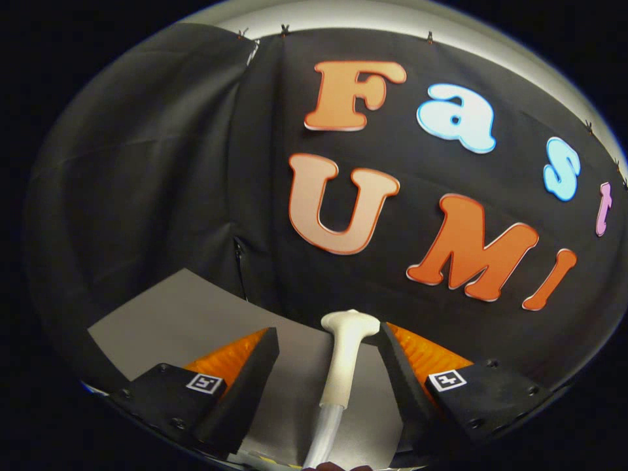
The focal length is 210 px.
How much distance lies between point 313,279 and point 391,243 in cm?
32.0

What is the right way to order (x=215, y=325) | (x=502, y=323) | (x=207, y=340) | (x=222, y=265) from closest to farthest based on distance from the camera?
(x=207, y=340)
(x=215, y=325)
(x=502, y=323)
(x=222, y=265)

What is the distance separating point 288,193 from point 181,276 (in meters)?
0.422

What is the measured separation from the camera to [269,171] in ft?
2.197

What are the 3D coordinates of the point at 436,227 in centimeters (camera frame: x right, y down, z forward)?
(32.6, -2.8, 50.9)

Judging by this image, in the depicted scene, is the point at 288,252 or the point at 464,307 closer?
the point at 464,307

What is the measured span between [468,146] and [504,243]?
12.61 inches

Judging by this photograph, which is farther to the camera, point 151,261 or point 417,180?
point 151,261

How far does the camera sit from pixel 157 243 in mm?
579

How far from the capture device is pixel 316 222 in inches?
25.68

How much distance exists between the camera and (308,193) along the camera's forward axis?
2.062 ft

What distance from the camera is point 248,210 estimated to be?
29.53 inches

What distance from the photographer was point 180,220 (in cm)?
63.9

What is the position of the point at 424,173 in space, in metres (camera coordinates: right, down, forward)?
(0.287, -0.190, 0.488)

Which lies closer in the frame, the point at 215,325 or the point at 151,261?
the point at 215,325

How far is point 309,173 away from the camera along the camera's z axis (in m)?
0.605

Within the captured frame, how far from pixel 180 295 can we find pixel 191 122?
0.583 meters

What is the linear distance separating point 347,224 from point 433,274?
30.7 centimetres

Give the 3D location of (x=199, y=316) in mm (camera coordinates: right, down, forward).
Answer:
(-213, 167, 328)

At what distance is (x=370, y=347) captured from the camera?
1.105 feet

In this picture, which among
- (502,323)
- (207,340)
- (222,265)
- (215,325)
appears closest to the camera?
(207,340)

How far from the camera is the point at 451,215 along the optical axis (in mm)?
480

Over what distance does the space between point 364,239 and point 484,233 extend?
1.161 feet
